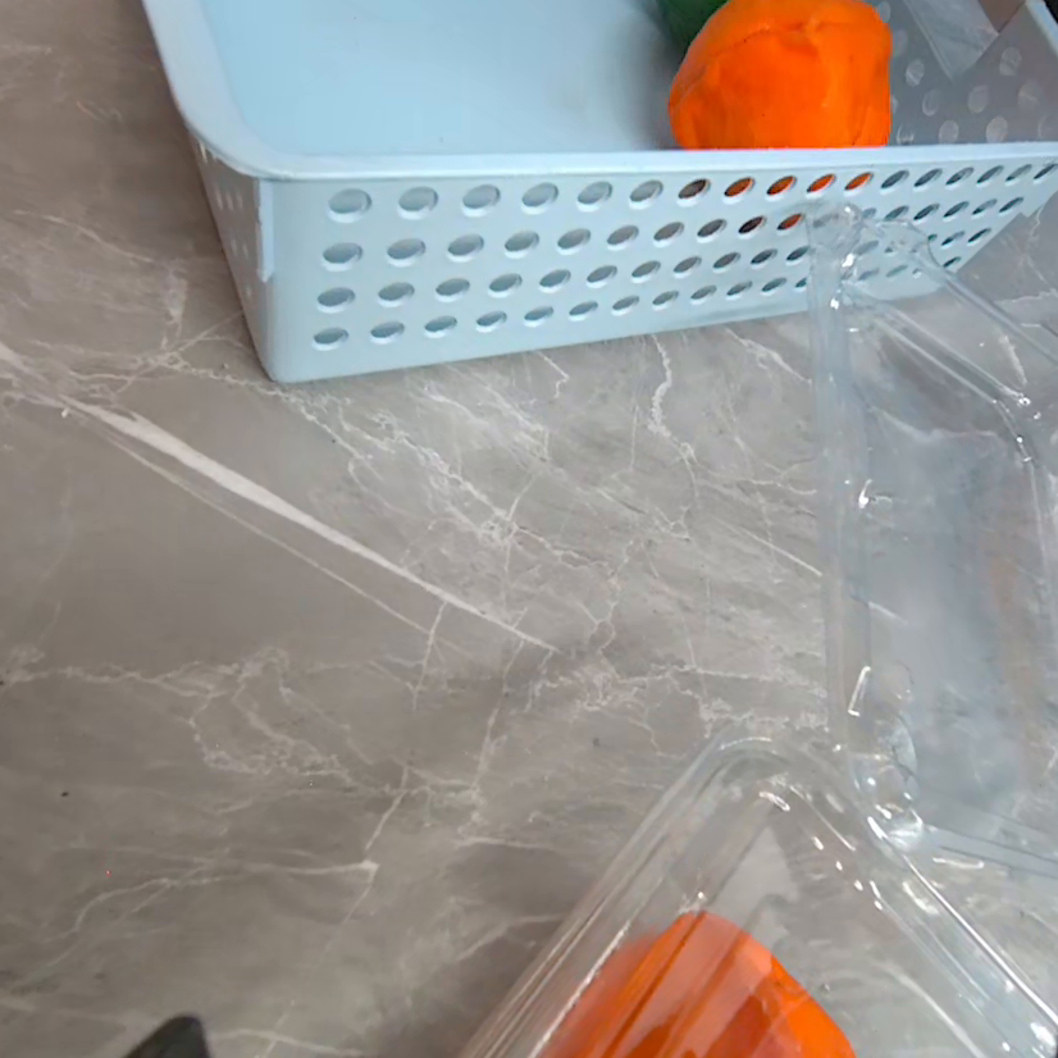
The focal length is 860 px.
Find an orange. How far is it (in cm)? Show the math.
Position in the image: (783, 77)
Endpoints: (682, 64), (888, 64)
Span in pixels = 888 - 682 = 206 px
Actual span: about 6.9 cm
Depth = focal length * actual span / span in pixels = 860 * 6.9 / 206 = 28.8 cm
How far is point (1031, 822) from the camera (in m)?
0.276
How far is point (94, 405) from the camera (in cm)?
21.3
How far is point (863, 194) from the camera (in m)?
0.259
